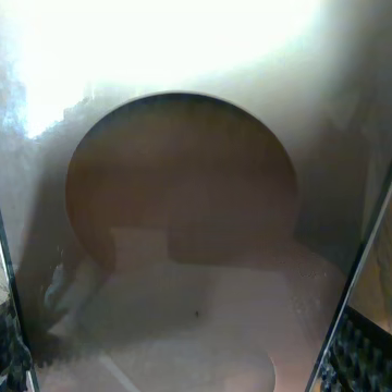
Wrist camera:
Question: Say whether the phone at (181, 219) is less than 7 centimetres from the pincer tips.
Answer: yes

